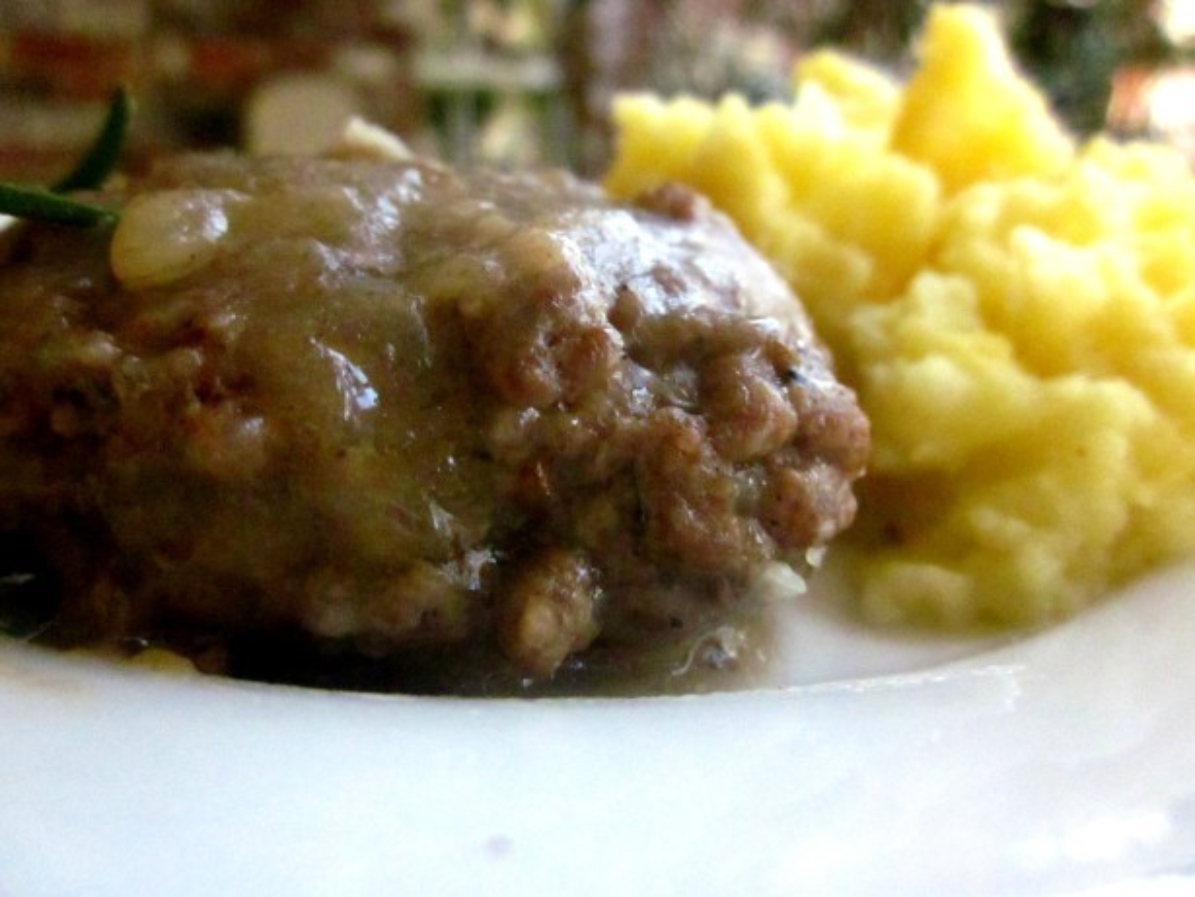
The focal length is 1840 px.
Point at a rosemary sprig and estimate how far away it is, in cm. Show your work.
Position in the image: (102, 146)
Edges: (78, 189), (131, 98)
Apparent size = sqrt((131 - 78)^2 + (189 - 98)^2) = 105 px
Physical size ≈ 1.1 cm
Depth = focal length * physical size / apparent size = 1840 * 1.1 / 105 = 19.3 cm
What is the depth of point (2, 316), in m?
0.169
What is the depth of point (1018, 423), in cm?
20.0
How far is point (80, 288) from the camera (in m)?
0.169
